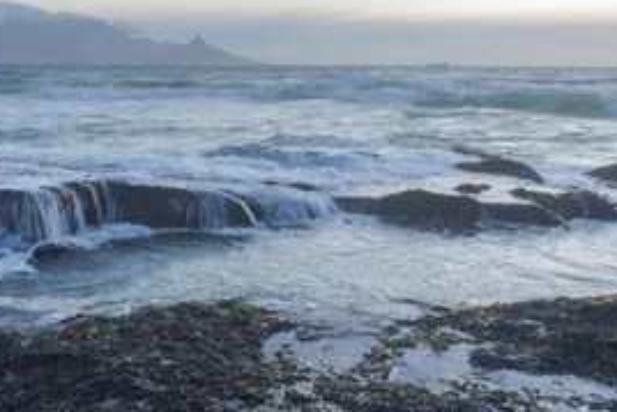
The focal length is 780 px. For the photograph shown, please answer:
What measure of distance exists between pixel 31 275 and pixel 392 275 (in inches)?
194

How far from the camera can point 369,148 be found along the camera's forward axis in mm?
22761

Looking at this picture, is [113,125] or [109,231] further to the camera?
[113,125]

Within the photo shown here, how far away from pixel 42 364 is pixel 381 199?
937cm

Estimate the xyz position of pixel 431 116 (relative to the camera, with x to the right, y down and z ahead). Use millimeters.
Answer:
(6562, -4842, 41644)

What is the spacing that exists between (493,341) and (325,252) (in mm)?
4444

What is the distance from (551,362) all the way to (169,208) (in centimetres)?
810

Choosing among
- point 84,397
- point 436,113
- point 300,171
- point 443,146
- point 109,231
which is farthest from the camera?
point 436,113

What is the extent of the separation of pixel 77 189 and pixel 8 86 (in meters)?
54.8

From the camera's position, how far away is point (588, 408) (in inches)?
258

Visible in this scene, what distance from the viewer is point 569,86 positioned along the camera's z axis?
6447 cm

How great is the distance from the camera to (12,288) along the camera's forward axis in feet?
32.8

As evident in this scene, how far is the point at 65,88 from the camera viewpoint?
2352 inches

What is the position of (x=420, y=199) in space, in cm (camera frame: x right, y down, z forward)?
(214, -15, 1514)

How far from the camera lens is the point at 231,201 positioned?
14.2 m

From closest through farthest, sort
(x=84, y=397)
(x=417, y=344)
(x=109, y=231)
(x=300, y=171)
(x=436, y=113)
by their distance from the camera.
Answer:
(x=84, y=397), (x=417, y=344), (x=109, y=231), (x=300, y=171), (x=436, y=113)

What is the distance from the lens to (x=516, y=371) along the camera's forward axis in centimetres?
733

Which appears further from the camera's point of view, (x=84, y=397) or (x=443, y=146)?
(x=443, y=146)

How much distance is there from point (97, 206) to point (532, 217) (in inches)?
312

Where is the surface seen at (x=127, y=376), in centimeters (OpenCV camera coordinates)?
(-153, 142, 669)

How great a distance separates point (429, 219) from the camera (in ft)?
48.0

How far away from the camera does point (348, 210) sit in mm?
15299

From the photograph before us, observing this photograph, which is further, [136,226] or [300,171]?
[300,171]
